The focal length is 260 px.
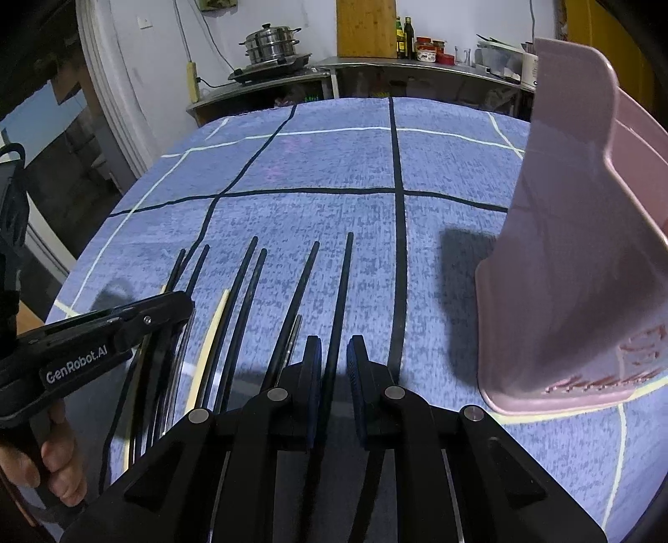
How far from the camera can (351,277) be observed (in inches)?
5.92

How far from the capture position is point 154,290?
16.9cm

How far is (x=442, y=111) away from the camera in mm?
304

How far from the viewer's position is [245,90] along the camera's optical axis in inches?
33.81

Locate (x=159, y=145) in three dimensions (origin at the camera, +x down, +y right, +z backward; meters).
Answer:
(-0.619, -0.788, -0.860)

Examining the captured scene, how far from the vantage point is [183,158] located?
12.88 inches

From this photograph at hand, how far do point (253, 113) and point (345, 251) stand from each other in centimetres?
41.5

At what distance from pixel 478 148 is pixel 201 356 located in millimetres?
335

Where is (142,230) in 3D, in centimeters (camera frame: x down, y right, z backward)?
(-5.5, -20.7, -22.1)

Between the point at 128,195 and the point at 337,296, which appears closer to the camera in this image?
the point at 337,296

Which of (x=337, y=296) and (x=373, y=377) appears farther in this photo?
(x=337, y=296)

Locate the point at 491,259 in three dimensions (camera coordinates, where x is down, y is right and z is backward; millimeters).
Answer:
(-12, 92, -128)

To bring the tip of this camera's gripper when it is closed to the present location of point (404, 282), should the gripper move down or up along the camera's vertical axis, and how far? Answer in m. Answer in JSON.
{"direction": "up", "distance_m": 0.036}

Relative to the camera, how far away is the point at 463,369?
109 millimetres

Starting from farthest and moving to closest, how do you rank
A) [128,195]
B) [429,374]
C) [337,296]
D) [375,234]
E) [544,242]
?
[128,195], [375,234], [337,296], [429,374], [544,242]

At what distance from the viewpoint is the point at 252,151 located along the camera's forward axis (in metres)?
0.28

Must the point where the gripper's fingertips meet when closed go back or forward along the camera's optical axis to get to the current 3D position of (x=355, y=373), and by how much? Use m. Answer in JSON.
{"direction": "back", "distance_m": 0.037}

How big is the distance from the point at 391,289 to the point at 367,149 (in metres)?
0.17

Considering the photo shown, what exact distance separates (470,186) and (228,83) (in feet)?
4.84

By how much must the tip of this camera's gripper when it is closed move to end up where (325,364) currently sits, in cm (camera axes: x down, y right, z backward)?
(0.5, -0.4, 0.7)

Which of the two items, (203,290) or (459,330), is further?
(203,290)

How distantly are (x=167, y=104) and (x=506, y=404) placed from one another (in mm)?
1402

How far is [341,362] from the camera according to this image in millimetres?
122

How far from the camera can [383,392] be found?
75mm

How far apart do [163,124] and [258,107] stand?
48.8cm

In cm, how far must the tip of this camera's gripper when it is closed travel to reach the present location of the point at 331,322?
1.6

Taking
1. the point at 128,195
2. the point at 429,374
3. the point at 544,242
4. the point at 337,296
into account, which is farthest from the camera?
the point at 128,195
